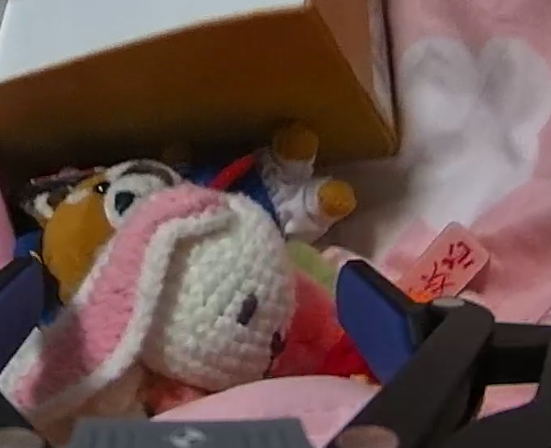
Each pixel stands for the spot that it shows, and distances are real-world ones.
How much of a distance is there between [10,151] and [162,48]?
12.8 cm

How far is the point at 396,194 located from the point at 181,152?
0.098 meters

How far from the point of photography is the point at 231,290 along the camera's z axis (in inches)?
5.23

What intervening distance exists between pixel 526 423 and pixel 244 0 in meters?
0.309

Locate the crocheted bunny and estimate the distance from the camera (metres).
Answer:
(202, 286), 0.132 metres

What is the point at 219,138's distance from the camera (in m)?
0.259

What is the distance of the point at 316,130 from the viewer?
249mm

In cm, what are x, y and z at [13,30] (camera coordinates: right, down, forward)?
(-20.0, -14.6, 41.4)

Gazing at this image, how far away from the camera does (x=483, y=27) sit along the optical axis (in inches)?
8.92

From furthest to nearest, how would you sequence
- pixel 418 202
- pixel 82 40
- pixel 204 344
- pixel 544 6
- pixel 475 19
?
pixel 82 40 → pixel 418 202 → pixel 475 19 → pixel 544 6 → pixel 204 344

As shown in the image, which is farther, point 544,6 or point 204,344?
point 544,6

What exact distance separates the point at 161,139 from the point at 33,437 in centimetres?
21.3

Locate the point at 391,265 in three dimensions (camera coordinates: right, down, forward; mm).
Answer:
(47, 18, 241)

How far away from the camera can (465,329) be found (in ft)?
0.302

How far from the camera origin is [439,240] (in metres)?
0.216

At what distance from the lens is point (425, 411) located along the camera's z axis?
0.228 ft

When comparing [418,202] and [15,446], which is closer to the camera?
[15,446]

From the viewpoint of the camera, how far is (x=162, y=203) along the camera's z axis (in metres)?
0.136
